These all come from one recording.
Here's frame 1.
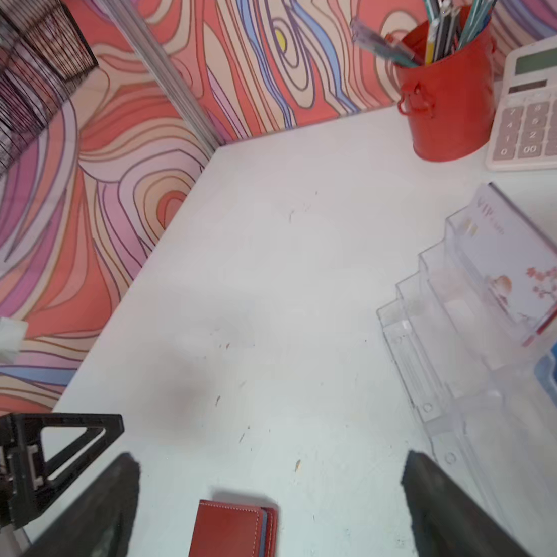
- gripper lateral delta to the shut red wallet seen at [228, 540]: Left: 2.9 cm.
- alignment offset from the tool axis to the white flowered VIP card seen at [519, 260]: Right: 15.1 cm, up: 0.8 cm.
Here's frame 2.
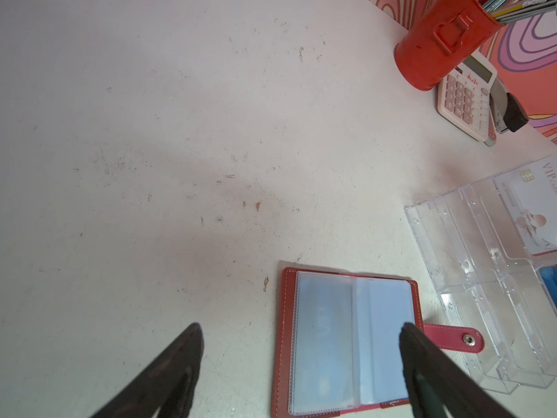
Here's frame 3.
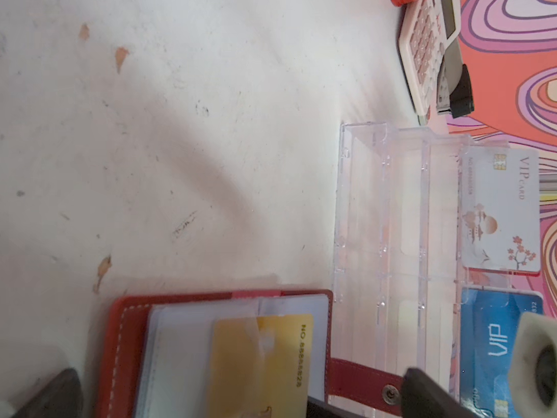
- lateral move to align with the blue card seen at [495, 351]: Right: 18.6 cm.
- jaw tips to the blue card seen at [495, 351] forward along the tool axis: 11.1 cm.
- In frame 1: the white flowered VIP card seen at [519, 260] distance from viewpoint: 19.8 cm.
